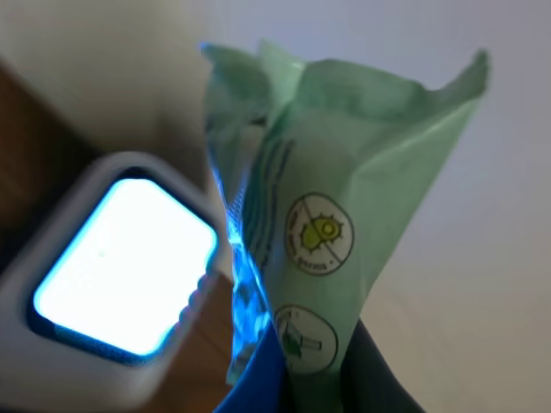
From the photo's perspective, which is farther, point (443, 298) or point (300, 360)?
point (443, 298)

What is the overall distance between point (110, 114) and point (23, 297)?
126mm

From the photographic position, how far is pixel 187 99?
8.50 inches

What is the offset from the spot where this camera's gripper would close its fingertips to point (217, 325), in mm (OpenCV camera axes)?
(-58, 70, 240)

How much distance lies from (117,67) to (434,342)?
33.8 centimetres

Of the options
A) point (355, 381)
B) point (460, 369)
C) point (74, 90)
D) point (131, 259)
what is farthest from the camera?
point (460, 369)

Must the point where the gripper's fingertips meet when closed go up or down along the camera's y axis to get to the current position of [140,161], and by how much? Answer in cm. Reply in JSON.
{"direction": "up", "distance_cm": 5.8}

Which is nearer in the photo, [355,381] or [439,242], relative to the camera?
[355,381]

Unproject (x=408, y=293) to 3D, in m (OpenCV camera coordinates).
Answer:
(0.108, 0.070, 0.294)

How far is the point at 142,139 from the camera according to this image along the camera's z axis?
249 millimetres

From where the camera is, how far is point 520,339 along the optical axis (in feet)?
0.987

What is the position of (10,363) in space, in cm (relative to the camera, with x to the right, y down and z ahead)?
(-10.4, 6.2, 15.6)

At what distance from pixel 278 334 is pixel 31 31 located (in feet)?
0.741

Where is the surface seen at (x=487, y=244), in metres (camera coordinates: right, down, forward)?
(0.140, 0.025, 0.234)

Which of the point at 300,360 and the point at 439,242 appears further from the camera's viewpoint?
the point at 439,242

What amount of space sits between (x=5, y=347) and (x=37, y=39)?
0.160 metres

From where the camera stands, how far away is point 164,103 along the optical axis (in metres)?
0.222

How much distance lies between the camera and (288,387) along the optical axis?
0.070 metres

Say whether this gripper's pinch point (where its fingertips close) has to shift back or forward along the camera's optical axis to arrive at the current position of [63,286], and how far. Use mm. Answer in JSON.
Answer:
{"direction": "forward", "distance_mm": 74}

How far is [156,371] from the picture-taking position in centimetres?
19.9

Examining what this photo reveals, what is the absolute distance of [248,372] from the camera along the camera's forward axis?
0.064 metres

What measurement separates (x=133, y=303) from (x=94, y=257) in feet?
0.101

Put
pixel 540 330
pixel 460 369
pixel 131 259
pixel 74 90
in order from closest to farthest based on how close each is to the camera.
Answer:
pixel 131 259 → pixel 74 90 → pixel 540 330 → pixel 460 369

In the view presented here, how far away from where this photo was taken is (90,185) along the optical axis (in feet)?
0.573

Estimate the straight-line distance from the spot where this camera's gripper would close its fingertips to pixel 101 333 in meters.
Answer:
0.126

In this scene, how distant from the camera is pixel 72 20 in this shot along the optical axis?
19.8 cm

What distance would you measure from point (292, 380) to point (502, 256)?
22.5cm
